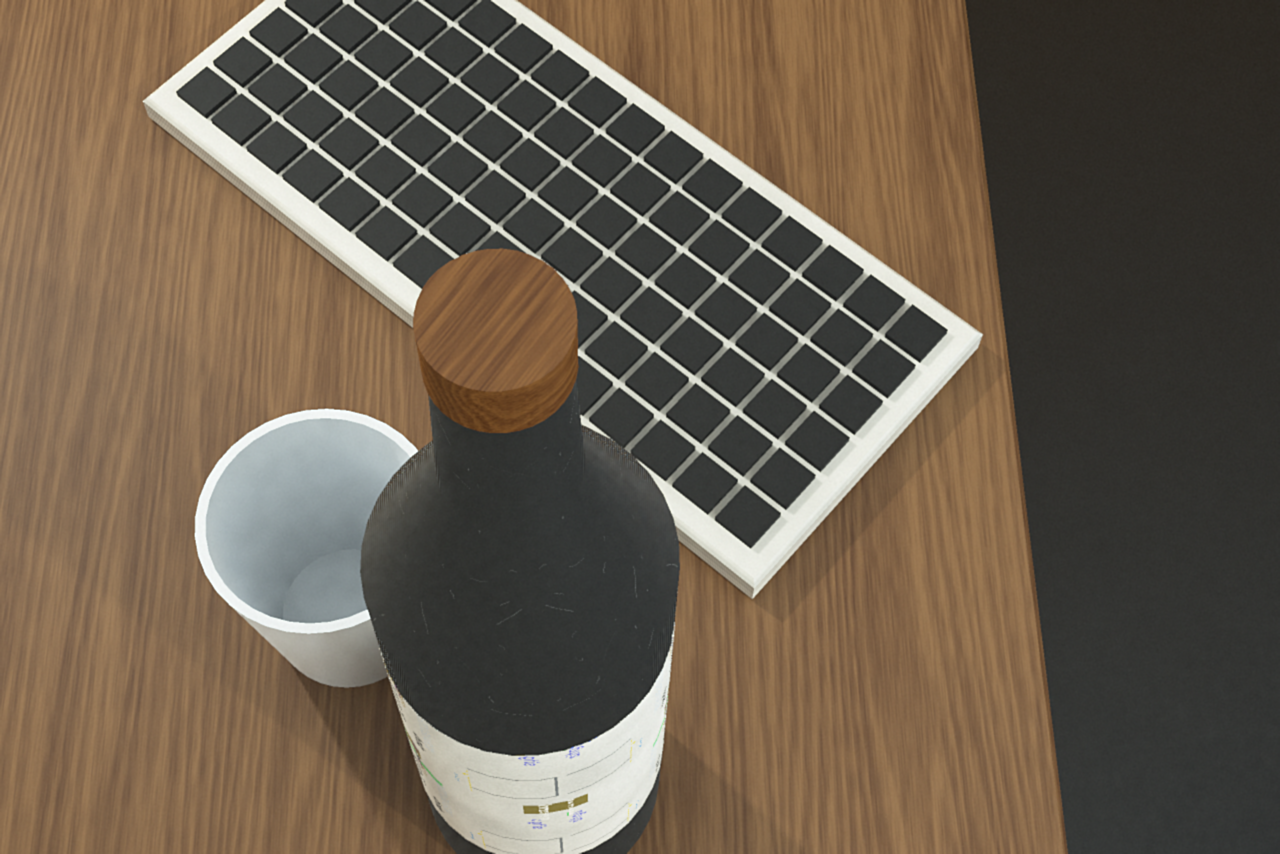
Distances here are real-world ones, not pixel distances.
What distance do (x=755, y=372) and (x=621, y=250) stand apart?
0.226 ft

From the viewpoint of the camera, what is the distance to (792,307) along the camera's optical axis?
2.202 feet

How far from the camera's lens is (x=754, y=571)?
0.629 meters

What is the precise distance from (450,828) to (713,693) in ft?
0.345

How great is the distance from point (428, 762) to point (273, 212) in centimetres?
26.9

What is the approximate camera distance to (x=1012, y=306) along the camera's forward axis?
167.9 cm

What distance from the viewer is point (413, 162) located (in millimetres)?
699

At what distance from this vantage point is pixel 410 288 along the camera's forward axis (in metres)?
0.675

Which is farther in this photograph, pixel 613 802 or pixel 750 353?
pixel 750 353

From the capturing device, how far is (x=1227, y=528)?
158.6cm

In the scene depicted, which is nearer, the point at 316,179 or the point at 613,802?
the point at 613,802

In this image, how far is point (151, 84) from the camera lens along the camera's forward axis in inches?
28.74

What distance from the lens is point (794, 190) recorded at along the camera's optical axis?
2.341 ft

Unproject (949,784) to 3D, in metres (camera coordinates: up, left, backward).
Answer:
(-0.117, -0.101, -0.612)

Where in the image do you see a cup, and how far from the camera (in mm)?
(301, 536), 624 mm

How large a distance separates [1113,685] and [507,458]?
1.249 m

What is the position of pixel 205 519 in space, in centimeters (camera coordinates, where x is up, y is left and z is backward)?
(-2.8, 13.0, -55.9)

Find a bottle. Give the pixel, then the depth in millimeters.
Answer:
[522,579], 400 millimeters

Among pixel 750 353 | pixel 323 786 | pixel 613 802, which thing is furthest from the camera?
pixel 750 353
